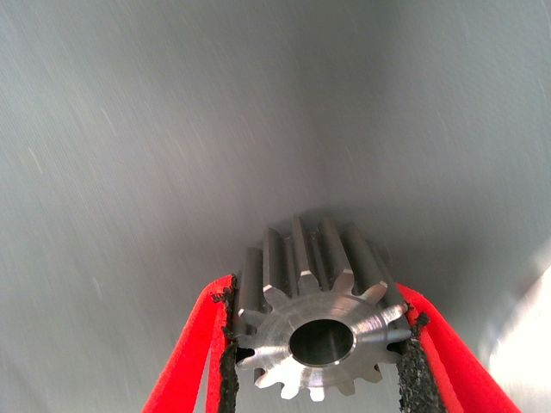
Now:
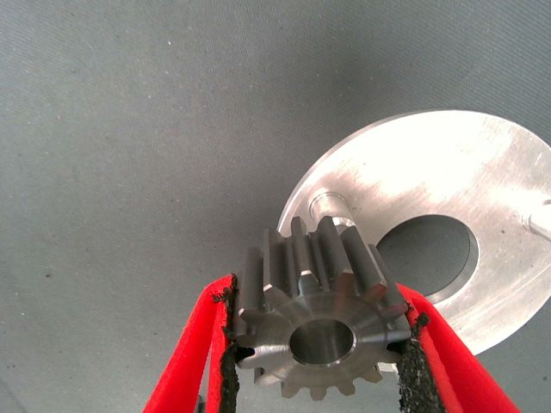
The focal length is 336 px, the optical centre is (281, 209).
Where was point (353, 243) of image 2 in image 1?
on the gripper
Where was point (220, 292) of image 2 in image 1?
on the gripper
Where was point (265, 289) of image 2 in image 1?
on the gripper
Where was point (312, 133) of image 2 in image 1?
out of view
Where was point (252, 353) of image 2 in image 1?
on the gripper
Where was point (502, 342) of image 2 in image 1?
out of view
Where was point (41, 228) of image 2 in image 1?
[182, 289]
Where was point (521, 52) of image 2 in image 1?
out of view
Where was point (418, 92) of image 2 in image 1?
out of view
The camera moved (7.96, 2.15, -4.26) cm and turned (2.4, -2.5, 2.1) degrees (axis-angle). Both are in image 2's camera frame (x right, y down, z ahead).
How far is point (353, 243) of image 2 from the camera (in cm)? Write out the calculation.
Match in image 1: it moves with the camera, so can't triangulate
Depth ≈ 8.3 cm
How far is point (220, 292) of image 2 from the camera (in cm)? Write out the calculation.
Match in image 1: it moves with the camera, so can't triangulate
Depth ≈ 8.1 cm
